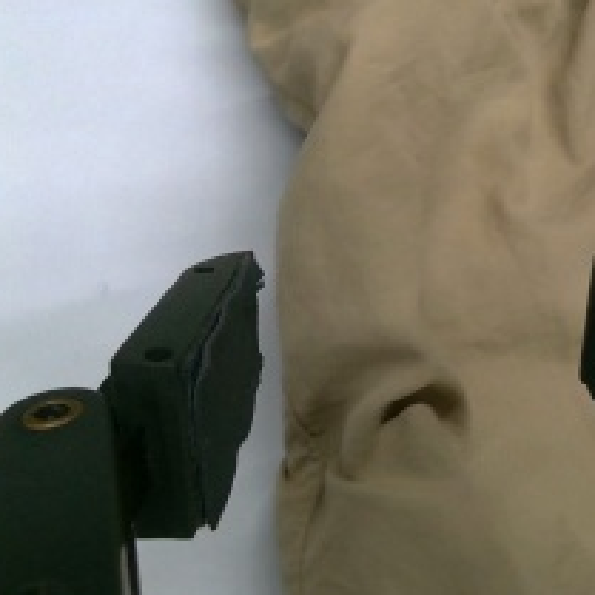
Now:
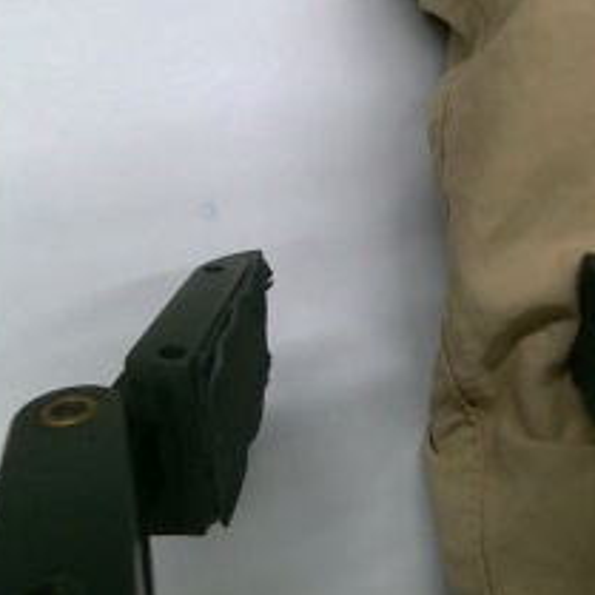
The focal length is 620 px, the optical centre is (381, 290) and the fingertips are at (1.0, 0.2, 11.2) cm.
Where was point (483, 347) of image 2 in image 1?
[313, 389]
